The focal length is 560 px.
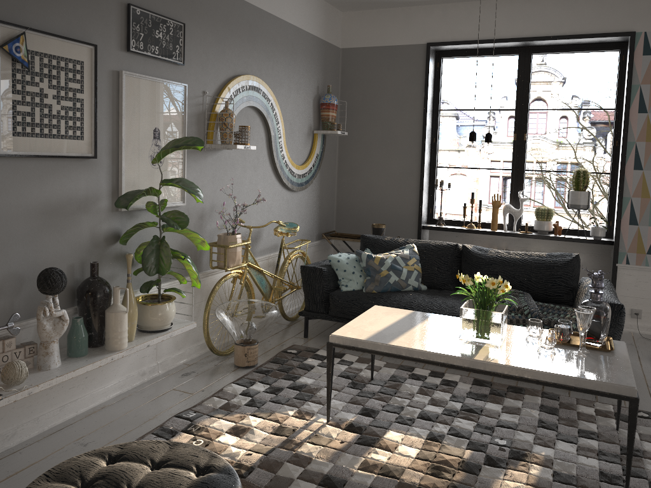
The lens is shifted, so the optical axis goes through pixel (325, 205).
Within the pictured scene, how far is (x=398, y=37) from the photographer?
5740 mm

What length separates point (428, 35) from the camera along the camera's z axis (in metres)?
5.61

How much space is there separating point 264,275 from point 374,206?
189 cm

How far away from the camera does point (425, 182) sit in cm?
575

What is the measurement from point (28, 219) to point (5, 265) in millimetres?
242

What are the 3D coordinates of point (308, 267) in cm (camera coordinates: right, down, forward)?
(-14, 49, 448)

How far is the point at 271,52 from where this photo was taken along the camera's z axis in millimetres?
4717

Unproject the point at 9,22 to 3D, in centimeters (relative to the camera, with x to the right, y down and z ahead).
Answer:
(-143, -83, 255)

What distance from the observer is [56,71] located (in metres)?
2.80

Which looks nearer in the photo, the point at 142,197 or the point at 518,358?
the point at 518,358

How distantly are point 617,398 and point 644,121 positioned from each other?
3.29 meters

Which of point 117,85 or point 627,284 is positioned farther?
point 627,284

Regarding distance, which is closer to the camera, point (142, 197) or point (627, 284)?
point (142, 197)

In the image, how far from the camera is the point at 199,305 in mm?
4029

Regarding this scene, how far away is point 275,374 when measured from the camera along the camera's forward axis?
3674 millimetres

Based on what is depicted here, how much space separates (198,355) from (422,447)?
185 centimetres

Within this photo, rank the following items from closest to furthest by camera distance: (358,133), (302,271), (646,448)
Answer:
1. (646,448)
2. (302,271)
3. (358,133)

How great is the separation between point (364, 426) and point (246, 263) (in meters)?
1.55

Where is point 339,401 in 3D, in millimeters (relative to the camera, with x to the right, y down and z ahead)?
(84, 1153, 3312)

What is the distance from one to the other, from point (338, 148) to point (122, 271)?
3.24 metres

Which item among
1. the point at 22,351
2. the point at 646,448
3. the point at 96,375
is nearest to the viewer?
the point at 22,351

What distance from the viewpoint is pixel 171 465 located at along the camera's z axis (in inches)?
77.9

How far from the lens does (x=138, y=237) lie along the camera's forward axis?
3.43 metres
